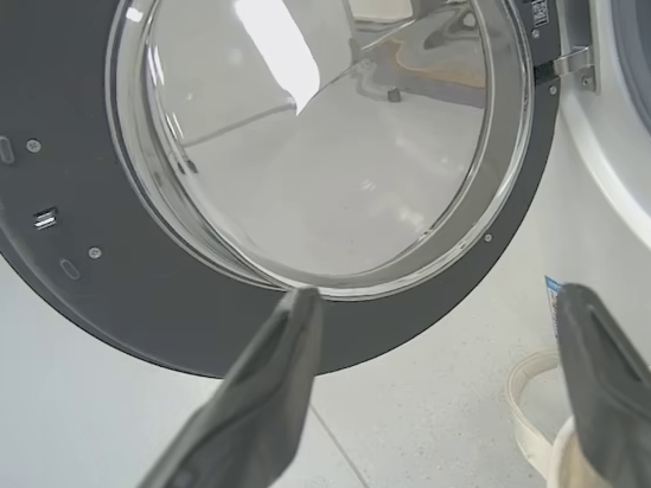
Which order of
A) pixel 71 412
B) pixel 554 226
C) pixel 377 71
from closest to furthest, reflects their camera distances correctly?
pixel 377 71, pixel 554 226, pixel 71 412

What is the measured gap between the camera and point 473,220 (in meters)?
0.474

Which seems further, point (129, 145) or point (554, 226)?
point (554, 226)

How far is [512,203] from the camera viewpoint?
20.42 inches

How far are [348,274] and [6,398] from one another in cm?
91.1

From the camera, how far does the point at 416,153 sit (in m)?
0.477

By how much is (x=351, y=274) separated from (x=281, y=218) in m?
0.075

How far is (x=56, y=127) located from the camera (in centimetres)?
37.0

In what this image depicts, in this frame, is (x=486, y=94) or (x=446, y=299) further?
(x=446, y=299)

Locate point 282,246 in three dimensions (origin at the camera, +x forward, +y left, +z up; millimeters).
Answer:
(453, 32, -2)

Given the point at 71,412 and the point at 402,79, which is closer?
the point at 402,79

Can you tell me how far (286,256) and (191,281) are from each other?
7.0cm

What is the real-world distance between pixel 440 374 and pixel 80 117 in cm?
62.3

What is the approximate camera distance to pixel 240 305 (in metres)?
0.443

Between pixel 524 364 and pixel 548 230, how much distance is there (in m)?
0.178

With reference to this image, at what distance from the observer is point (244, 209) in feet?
1.419

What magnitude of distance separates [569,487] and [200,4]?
1.397 feet

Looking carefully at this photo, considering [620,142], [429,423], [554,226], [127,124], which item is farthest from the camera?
[429,423]

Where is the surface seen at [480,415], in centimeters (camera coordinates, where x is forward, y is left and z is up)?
(75.0, -20.1, -22.6)

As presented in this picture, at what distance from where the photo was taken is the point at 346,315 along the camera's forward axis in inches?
19.69

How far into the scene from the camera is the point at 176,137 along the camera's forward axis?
400 mm

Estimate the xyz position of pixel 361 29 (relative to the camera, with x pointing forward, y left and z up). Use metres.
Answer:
(0.422, -0.025, 0.157)

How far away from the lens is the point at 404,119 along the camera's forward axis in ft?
1.516
